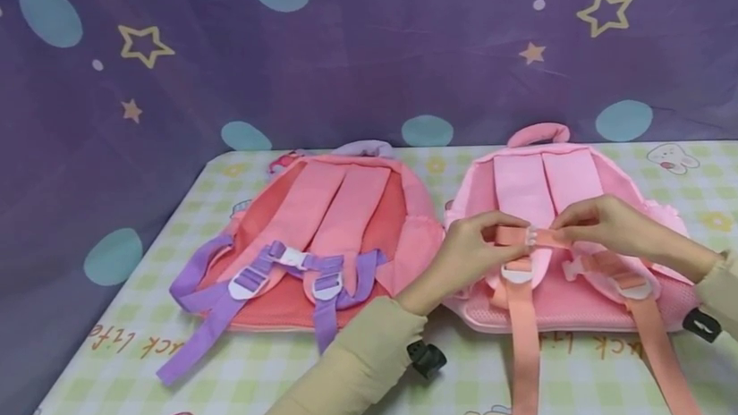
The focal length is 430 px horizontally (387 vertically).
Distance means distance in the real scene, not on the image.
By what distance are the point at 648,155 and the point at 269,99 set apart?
0.596 m

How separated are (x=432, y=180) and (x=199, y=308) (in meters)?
0.347

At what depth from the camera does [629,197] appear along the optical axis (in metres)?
0.496

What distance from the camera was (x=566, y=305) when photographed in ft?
1.402

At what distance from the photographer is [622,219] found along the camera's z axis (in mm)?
367

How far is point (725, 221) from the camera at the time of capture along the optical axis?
49.1cm

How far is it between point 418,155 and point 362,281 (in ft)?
0.890

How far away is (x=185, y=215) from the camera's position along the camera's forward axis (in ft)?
2.310

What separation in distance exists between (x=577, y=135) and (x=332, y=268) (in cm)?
44.4

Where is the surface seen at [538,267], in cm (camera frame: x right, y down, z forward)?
(17.4, 6.9, 42.4)

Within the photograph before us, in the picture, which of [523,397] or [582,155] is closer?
[523,397]

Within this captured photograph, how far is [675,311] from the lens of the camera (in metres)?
0.392

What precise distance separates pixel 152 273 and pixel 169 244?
0.052 m

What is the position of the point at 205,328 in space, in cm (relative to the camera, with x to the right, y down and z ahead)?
(-17.2, 14.3, 51.4)

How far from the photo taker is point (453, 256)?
40.3 centimetres

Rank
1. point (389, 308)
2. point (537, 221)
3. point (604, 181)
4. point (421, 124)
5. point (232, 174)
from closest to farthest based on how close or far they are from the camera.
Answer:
point (389, 308), point (537, 221), point (604, 181), point (421, 124), point (232, 174)

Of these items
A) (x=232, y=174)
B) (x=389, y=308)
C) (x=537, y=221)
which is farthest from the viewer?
(x=232, y=174)

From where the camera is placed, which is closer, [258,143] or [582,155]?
[582,155]

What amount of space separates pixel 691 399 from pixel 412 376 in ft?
0.884

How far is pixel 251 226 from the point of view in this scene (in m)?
0.593

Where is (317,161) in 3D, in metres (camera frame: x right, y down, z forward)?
(-0.076, -0.079, 0.666)

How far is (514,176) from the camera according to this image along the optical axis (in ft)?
1.809

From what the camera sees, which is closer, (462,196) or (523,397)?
(523,397)
